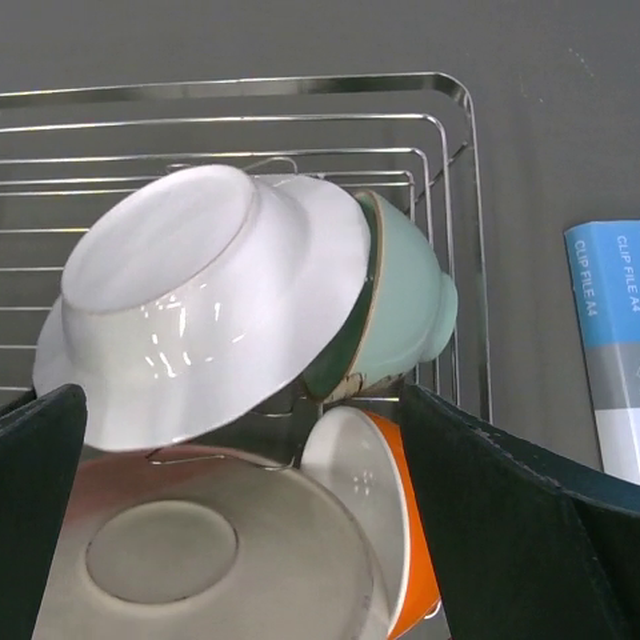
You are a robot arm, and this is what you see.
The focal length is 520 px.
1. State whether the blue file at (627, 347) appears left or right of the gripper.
Right.
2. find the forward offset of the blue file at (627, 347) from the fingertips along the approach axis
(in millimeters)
123 millimetres.
